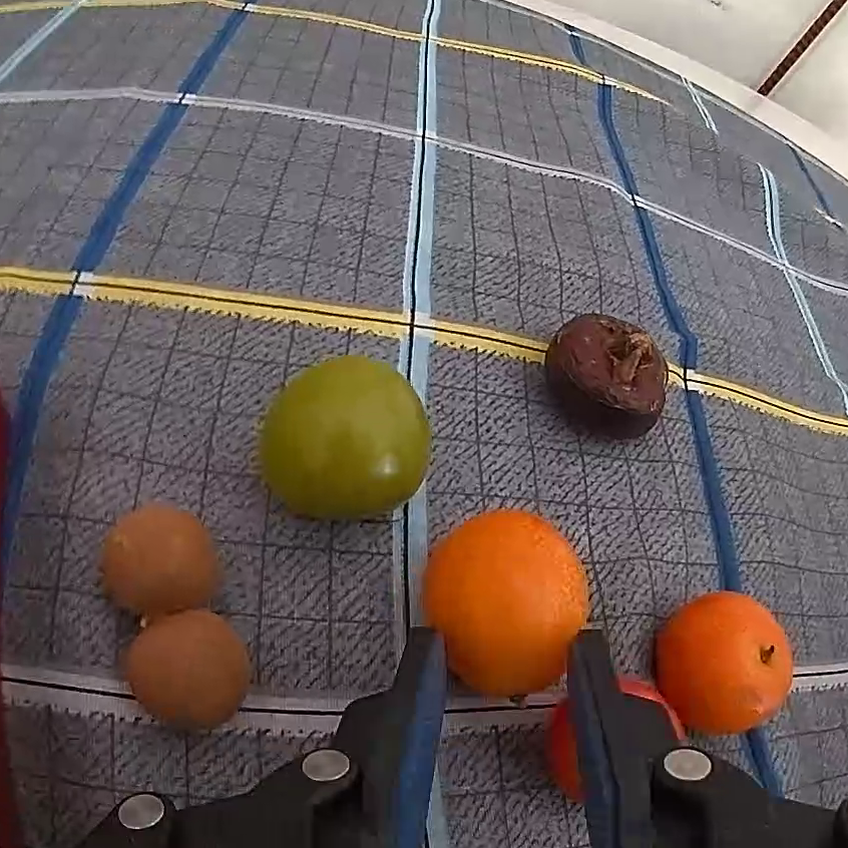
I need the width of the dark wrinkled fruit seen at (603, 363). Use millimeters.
37mm
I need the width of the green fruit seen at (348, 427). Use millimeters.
37mm
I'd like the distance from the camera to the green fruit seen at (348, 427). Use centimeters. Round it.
About 12cm from the camera.
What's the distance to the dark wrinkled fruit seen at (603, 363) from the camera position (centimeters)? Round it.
Estimated at 17cm.
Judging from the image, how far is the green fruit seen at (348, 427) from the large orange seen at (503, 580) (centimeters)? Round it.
The distance is about 4cm.
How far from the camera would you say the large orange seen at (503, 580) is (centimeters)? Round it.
That's 12cm.
